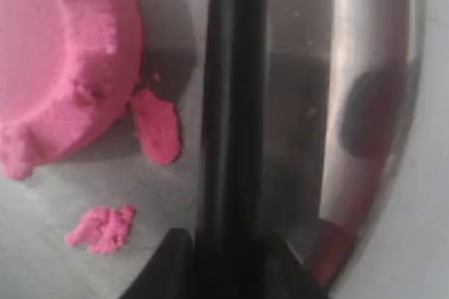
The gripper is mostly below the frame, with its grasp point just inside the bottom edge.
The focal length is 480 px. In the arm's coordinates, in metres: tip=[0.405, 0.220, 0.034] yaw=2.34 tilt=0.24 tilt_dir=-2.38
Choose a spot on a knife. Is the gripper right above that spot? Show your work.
Knife: at (233, 99)
Spot straight below the gripper: (226, 266)
Offset right in the image ≈ 0.000 m
Offset up in the image ≈ 0.047 m
Image right, in the arm's axes = (cos(yaw), sin(yaw)) = (cos(2.34), sin(2.34)) = (-0.696, 0.718)
Image up, in the arm's axes = (-sin(yaw), cos(yaw)) = (-0.718, -0.696)
Move = offset right × image right + offset up × image up = 0.000 × (-0.696, 0.718) + 0.047 × (-0.718, -0.696) = (-0.034, -0.033) m
Target = tip + move = (0.405, 0.220) + (-0.034, -0.033) = (0.371, 0.187) m
Length of the move = √((-0.034)² + (-0.033)²) = 0.047 m
Lined up (within 0.02 m)? 0.047 ≥ 0.02, so no
